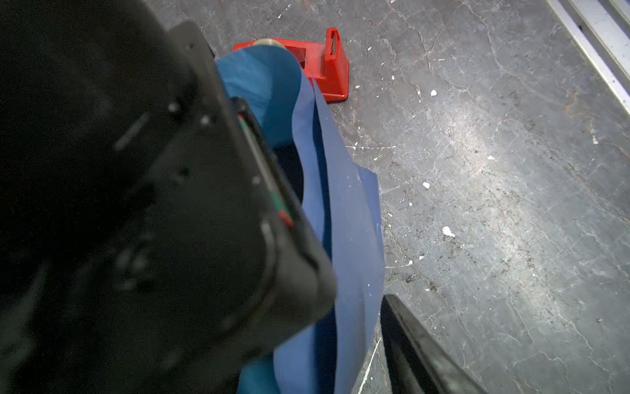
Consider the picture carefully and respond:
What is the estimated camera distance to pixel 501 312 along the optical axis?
21.1 cm

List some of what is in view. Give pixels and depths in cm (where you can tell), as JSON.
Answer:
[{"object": "dark blue sheet", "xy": [355, 238]}, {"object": "red tape dispenser", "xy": [324, 68], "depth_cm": 26.9}]

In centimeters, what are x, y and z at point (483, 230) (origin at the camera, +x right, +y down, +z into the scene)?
(17.7, 4.1, 23.0)

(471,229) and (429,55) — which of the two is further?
(429,55)

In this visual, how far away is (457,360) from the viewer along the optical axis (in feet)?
0.692

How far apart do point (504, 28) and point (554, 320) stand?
30.8cm

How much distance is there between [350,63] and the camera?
324 millimetres

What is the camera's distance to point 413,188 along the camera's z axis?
25.8 cm

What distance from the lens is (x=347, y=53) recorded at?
32.8cm

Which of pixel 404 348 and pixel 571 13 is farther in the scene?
pixel 571 13

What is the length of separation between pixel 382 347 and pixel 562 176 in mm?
272

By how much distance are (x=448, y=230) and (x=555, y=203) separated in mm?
101

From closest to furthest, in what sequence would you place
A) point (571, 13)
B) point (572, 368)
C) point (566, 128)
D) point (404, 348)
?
point (404, 348), point (572, 368), point (566, 128), point (571, 13)

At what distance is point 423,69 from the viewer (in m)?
0.290

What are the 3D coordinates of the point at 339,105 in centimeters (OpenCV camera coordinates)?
(3.6, -11.0, 31.1)

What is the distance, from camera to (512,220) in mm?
225

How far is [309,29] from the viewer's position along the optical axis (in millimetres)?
361

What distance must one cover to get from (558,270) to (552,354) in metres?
0.069
